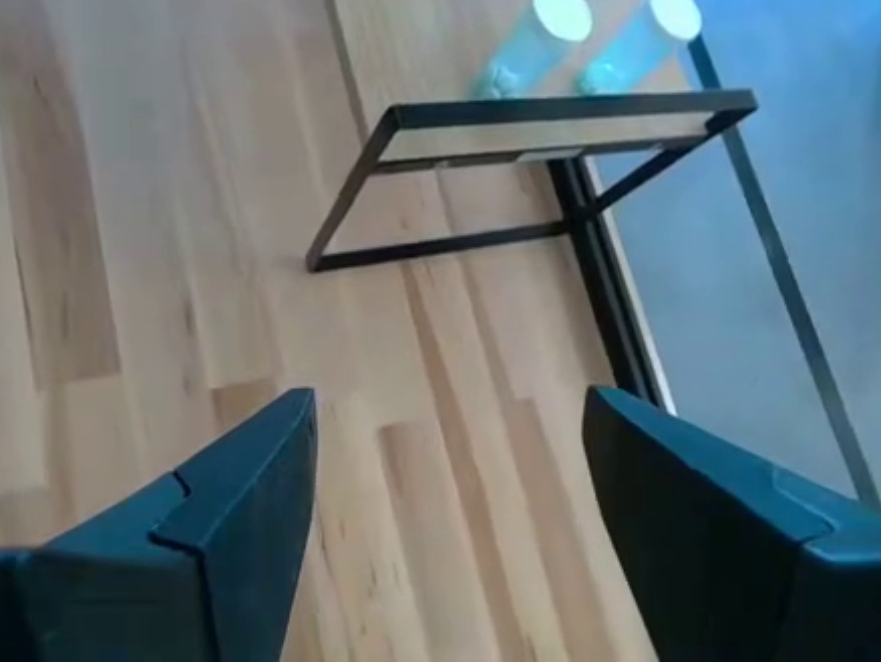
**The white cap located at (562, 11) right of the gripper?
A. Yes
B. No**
A

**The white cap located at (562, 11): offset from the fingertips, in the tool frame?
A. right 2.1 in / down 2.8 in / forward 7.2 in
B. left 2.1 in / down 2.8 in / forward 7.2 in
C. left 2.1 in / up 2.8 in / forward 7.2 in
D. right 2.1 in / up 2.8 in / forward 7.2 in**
D

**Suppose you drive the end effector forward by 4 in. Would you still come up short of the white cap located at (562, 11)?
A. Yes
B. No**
A

